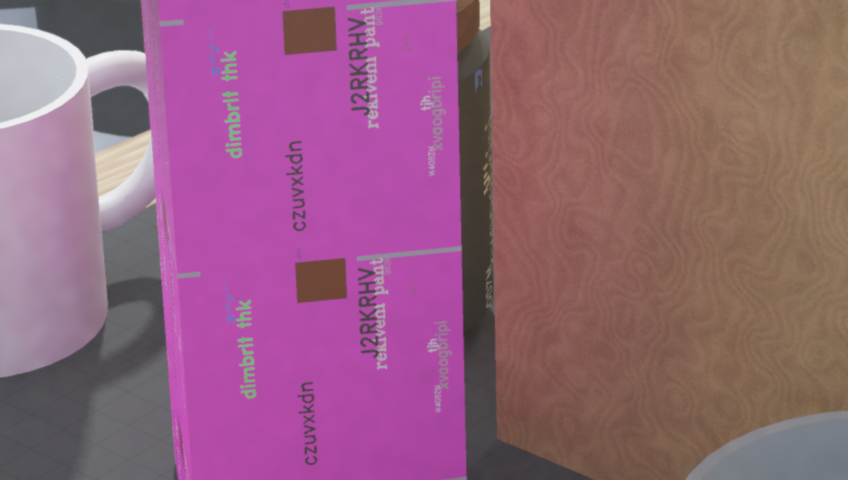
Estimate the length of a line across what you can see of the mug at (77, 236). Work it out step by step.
Real size: about 8.3 cm
Edges: (77, 349), (78, 50)
Size in the image = sqrt((78 - 77)^2 + (349 - 50)^2) = 299 px
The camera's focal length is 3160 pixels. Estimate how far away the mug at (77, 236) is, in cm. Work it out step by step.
Distance = focal length * real size / size in the image = 3160 * 8.3 / 299 = 87.7 cm
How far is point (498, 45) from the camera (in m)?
0.777
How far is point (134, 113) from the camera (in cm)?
240.4
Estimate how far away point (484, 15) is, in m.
1.071
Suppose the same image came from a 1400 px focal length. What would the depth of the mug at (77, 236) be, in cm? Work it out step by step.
Distance = focal length * real size / size in the image = 1400 * 8.3 / 299 = 38.9 cm
